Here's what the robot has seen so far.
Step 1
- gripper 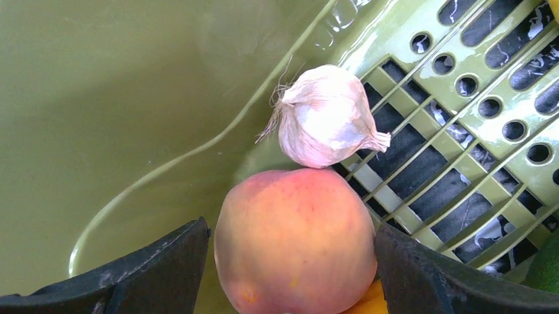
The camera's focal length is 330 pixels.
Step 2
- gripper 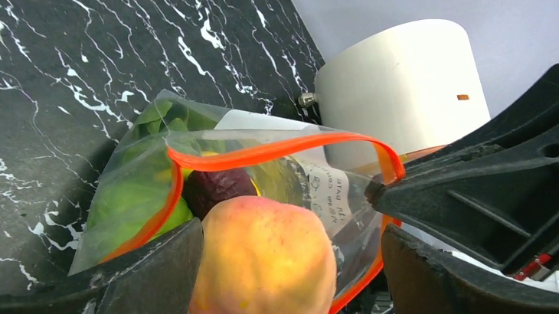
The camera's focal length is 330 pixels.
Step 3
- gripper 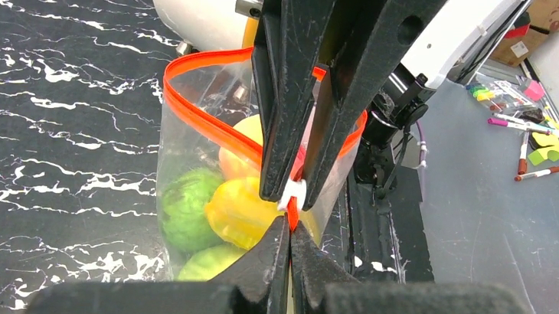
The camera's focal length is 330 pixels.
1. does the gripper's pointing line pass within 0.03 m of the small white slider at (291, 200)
yes
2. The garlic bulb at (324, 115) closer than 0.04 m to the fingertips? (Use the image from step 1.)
no
